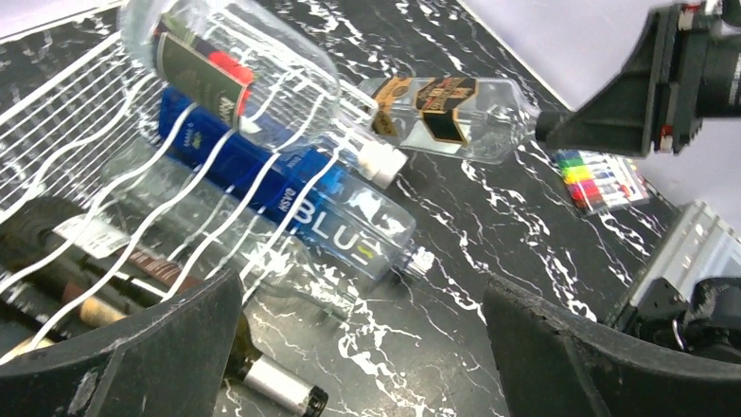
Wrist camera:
Query: How much left-right adjustment before the fingers are lined up with the wine bottle at (288, 274), in centimetres? A rough figure will do. Answer in JSON. Use signs: + is right.
Result: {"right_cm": -8}
Query: What's the distance to the wine bottle at (288, 274) from the camera position, in centimetres? A rough figure will do. Answer in JSON.
Result: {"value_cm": 41}
